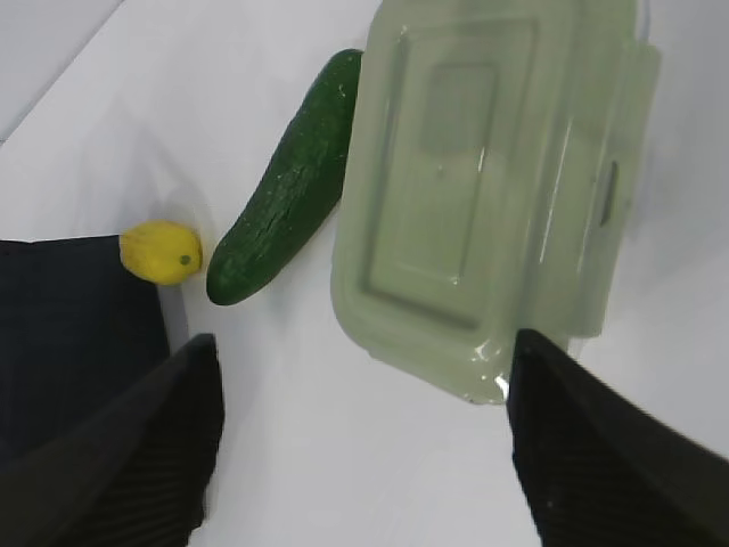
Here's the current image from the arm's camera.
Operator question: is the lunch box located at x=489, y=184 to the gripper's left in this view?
No
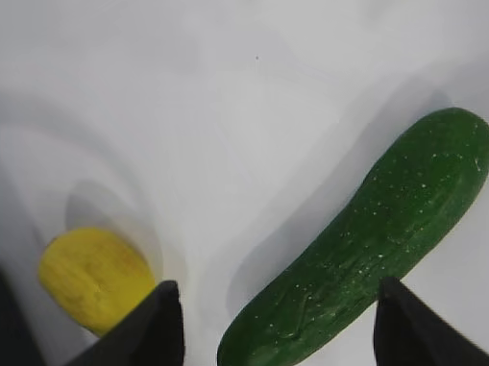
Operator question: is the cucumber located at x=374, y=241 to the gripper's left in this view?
No
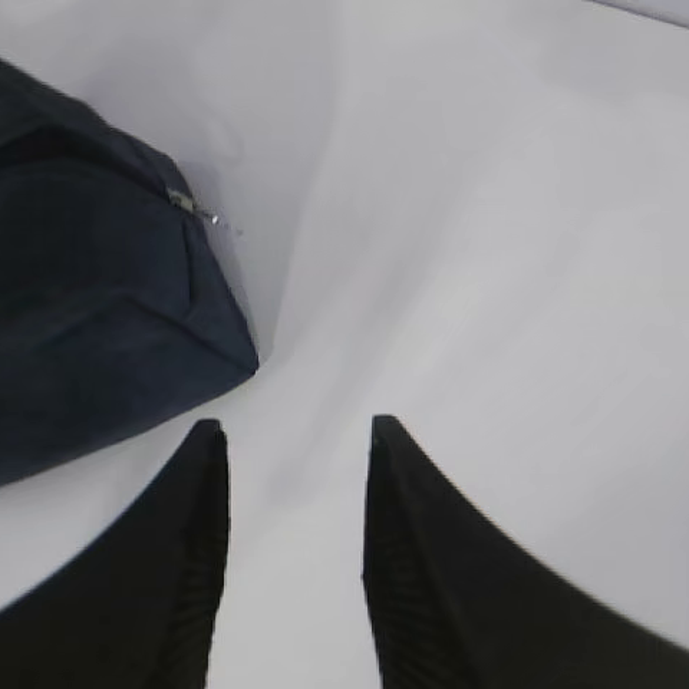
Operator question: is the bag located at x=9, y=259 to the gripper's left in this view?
Yes
